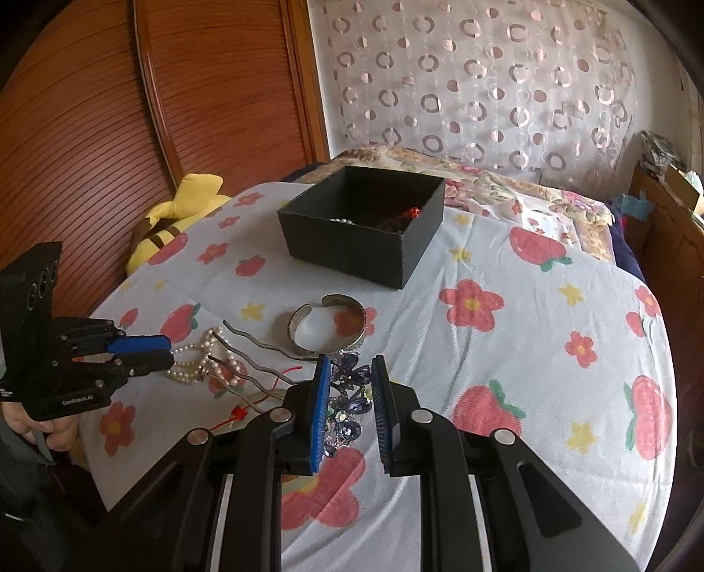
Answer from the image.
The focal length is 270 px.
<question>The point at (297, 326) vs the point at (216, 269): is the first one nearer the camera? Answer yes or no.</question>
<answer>yes</answer>
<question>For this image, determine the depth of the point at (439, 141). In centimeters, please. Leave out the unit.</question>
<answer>169.1</answer>
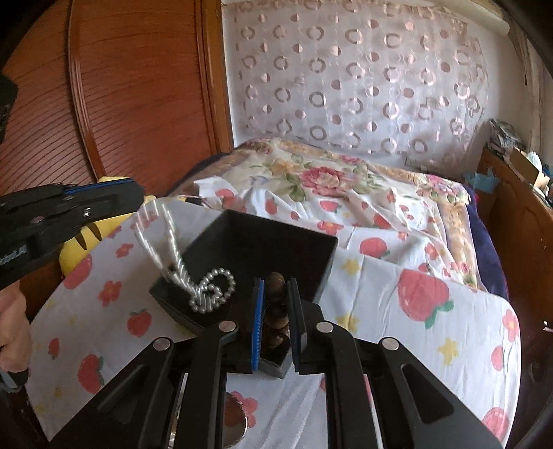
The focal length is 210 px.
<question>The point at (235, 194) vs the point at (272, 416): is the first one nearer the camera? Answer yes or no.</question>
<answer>no</answer>
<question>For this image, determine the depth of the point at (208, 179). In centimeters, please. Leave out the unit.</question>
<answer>85.6</answer>
